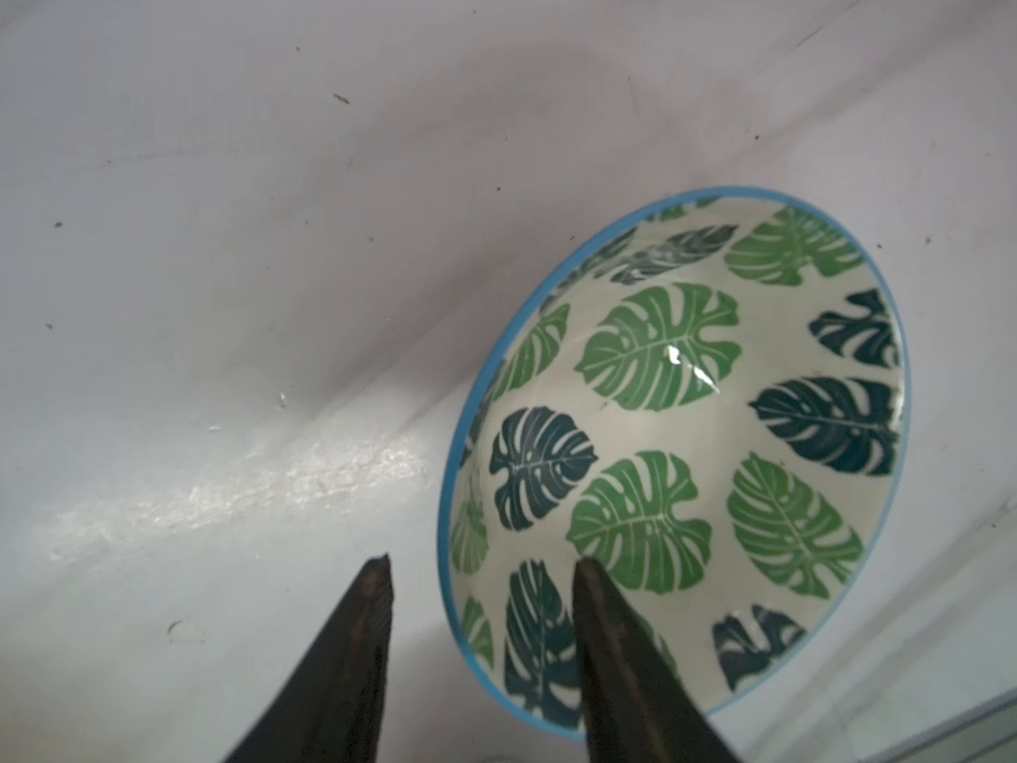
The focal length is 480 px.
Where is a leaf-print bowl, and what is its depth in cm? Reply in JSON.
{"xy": [682, 436], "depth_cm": 16.0}
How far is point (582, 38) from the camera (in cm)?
13.2
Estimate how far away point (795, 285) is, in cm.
12.0
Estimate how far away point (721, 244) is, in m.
0.12
